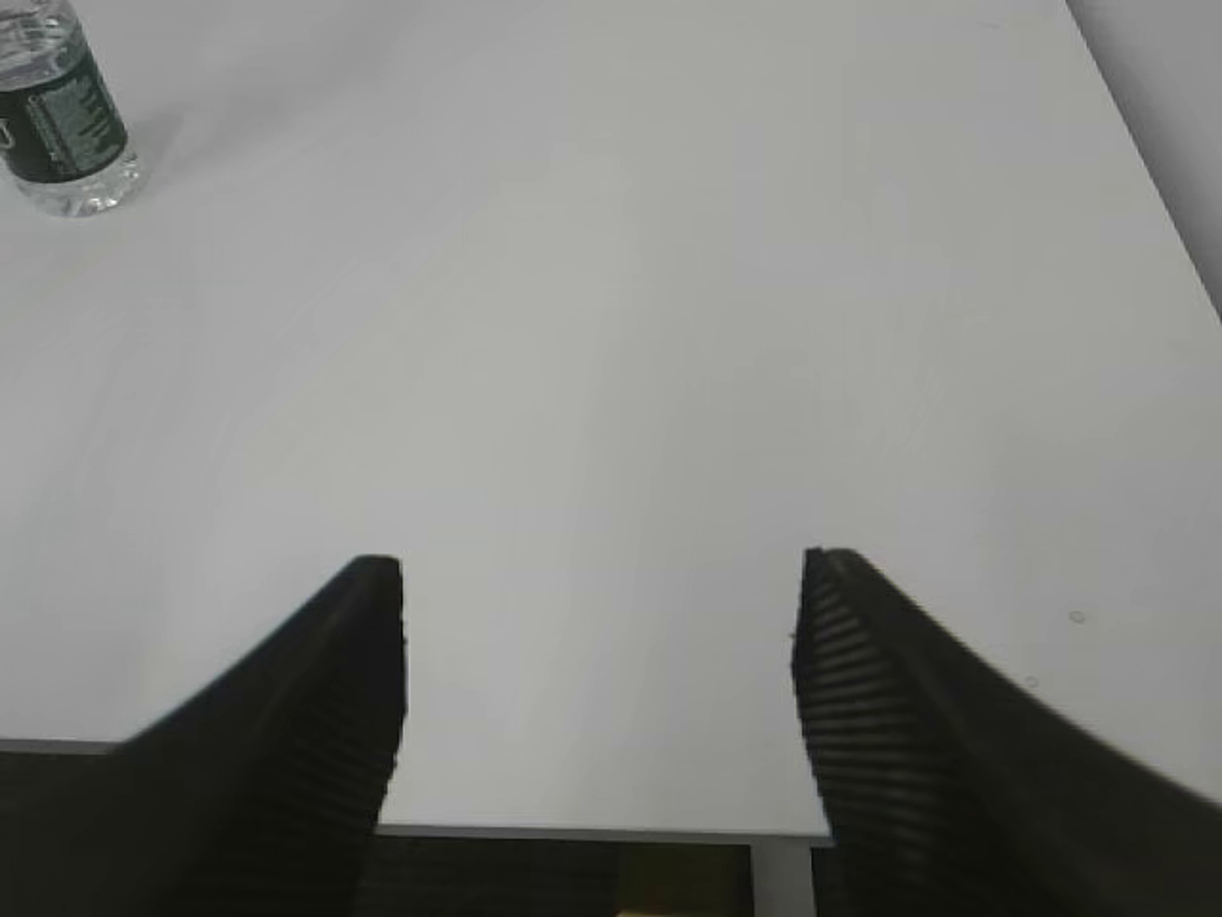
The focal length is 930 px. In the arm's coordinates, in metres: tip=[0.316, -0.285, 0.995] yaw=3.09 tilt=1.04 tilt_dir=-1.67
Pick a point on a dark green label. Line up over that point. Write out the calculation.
Dark green label: pixel (62, 128)
Going straight down, the gripper lands at: (544, 888)
Error right in the image ≈ -0.211 m
Error up in the image ≈ 0.287 m
Image right, in the arm's axes = (cos(yaw), sin(yaw)) = (cos(3.09), sin(3.09)) = (-0.999, 0.052)
Image up, in the arm's axes = (-sin(yaw), cos(yaw)) = (-0.052, -0.999)
Move = error right × image right + error up × image up = -0.211 × (-0.999, 0.052) + 0.287 × (-0.052, -0.999) = (0.196, -0.298) m
Target = tip + move = (0.316, -0.285) + (0.196, -0.298) = (0.512, -0.583) m
Length of the move = √(0.196² + (-0.298)²) = 0.357 m
Lined up before moving (within 0.02 m)? 0.357 ≥ 0.02, so no
